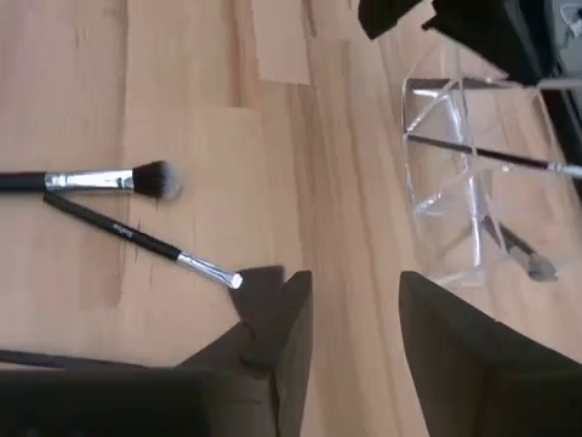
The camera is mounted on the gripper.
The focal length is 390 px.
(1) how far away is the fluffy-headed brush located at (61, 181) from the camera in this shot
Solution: 23.4 cm
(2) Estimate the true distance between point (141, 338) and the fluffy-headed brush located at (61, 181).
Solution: 10.0 cm
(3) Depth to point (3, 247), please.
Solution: 22.5 cm
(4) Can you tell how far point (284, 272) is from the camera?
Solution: 25.5 cm
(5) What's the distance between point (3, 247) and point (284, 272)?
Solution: 15.6 cm
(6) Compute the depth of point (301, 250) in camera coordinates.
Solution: 26.3 cm
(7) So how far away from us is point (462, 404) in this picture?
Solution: 6.8 cm
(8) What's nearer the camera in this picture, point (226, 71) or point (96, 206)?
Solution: Point (96, 206)
